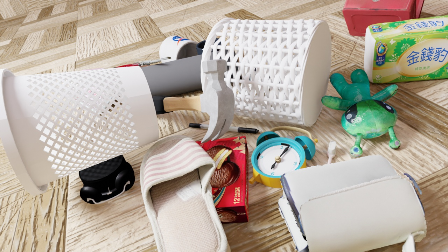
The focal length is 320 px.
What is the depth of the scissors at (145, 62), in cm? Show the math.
Edge pixels: (114, 67), (170, 57)
Real span across the line of sight ≈ 14.7 cm
Apparent span = √((170 - 114)² + (67 - 57)²) = 57 px
Distance from the camera = focal length · real span / apparent span = 320 · 14.7 / 57 = 82.5 cm
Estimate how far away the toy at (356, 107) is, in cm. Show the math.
Edge pixels: (359, 69), (359, 156)
Real span across the line of sight ≈ 15.4 cm
Apparent span = 156 - 69 = 87 px
Distance from the camera = focal length · real span / apparent span = 320 · 15.4 / 87 = 56.6 cm
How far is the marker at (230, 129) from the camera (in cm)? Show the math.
Edge pixels: (188, 125), (258, 131)
Real span across the line of sight ≈ 14.0 cm
Apparent span = √((258 - 188)² + (131 - 125)²) = 70 px
Distance from the camera = focal length · real span / apparent span = 320 · 14.0 / 70 = 64.0 cm
